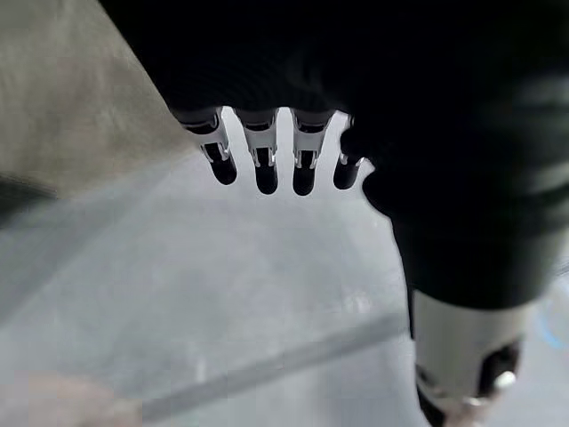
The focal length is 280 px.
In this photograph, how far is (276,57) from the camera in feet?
0.217

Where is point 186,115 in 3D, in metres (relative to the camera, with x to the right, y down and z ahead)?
(-0.041, -0.044, 0.109)

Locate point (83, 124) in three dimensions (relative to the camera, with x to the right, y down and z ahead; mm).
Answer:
(-125, -62, 168)

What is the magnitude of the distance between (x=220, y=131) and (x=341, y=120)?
0.149 m

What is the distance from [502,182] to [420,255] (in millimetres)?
27

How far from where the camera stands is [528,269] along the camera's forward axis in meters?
0.066

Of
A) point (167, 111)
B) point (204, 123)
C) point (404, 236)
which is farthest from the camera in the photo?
point (167, 111)

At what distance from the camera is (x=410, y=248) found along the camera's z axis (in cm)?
7.6

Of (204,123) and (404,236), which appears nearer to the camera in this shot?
(404,236)

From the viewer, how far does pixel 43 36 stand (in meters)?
0.126

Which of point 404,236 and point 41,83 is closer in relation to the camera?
point 404,236

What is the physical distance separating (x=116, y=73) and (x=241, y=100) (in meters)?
0.109

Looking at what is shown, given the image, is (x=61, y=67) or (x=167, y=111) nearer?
(x=61, y=67)

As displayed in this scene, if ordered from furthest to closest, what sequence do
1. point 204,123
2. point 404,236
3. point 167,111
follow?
point 167,111
point 204,123
point 404,236

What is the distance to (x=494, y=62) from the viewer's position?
0.146 ft

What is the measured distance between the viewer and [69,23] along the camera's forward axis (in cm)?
12.6

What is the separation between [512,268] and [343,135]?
0.055m

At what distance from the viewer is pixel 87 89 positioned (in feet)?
0.491

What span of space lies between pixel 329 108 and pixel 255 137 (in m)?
0.074

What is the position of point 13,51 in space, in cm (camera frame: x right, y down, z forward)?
(-12.6, -7.9, 12.4)

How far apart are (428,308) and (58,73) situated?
19.3cm

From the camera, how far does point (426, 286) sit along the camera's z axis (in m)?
0.082

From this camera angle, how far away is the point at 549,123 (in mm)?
50
